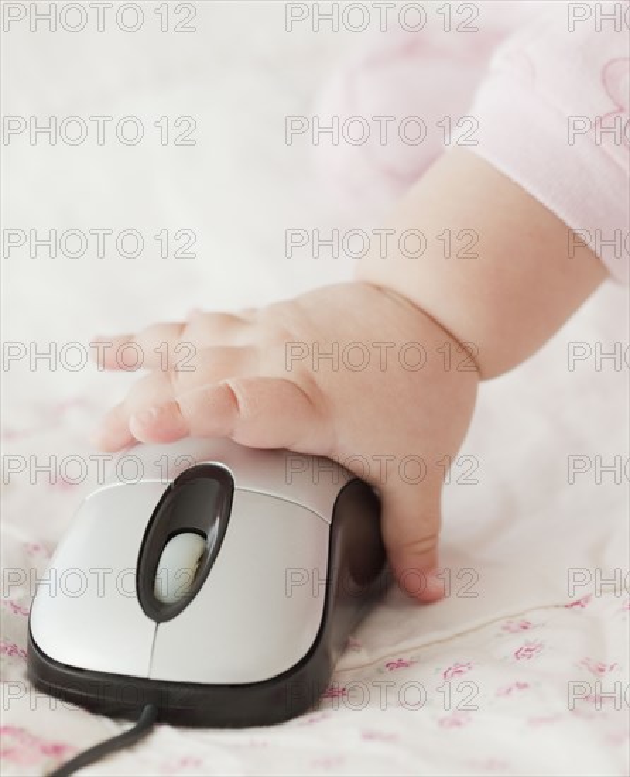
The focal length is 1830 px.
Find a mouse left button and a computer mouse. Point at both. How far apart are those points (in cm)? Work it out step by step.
Mouse left button: pixel (99, 586), depth ≈ 33.0 cm
Computer mouse: pixel (206, 585), depth ≈ 32.8 cm
Difference in the image plane ≈ 2.0 cm
Depth difference = 33.0 − 32.8 = 0.2 cm
Distance = √(difference in the image plane² + depth difference²) = √(2.0² + 0.2²) = 2.0 cm
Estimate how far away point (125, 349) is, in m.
0.386
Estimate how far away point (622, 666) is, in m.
0.333
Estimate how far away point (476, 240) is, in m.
0.393
